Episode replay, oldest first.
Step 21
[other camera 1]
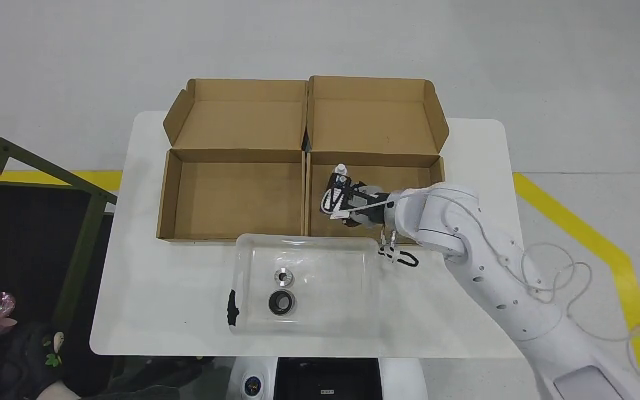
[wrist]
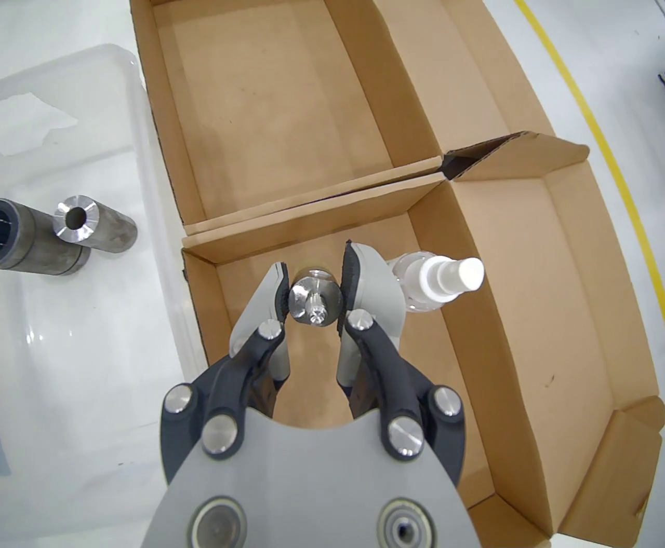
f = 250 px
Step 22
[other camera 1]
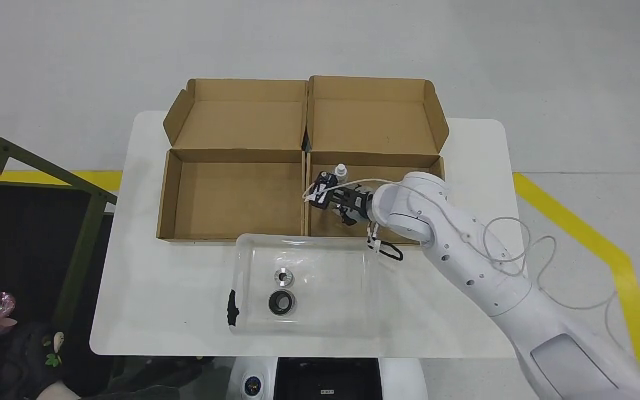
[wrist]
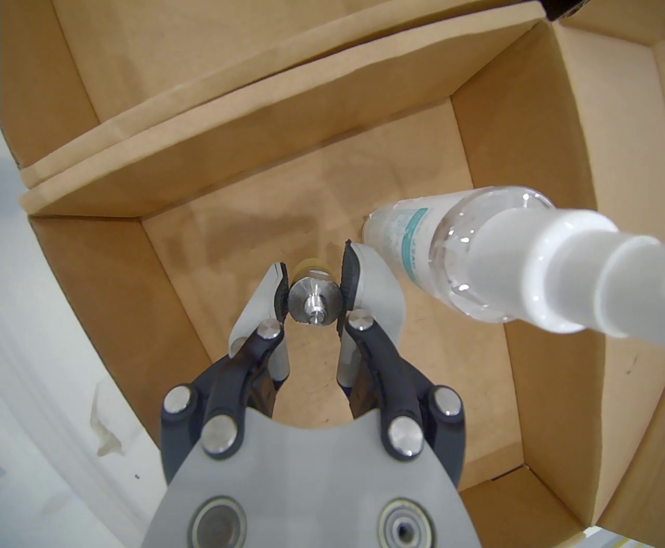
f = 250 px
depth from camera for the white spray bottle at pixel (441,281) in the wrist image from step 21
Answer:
About 4.9 inches
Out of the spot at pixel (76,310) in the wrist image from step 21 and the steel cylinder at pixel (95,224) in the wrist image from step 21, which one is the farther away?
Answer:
The spot at pixel (76,310) in the wrist image from step 21
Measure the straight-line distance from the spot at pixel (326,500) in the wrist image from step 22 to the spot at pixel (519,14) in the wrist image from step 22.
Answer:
About 6.3 inches
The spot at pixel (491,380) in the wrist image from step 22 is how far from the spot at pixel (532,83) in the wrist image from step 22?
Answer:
About 7.7 inches
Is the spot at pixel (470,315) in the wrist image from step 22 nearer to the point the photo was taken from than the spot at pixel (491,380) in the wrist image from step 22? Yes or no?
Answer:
Yes
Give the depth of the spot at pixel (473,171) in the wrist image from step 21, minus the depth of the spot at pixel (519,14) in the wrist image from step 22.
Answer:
4.7 inches
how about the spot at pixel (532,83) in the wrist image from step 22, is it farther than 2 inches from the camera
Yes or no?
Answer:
Yes
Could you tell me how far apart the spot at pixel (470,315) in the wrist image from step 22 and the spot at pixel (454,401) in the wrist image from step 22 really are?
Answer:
About 1.0 inches
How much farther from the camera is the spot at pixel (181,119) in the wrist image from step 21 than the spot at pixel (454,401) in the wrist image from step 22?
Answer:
7.1 inches
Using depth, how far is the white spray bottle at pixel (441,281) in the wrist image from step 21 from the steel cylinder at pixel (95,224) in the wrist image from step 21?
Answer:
About 9.7 inches
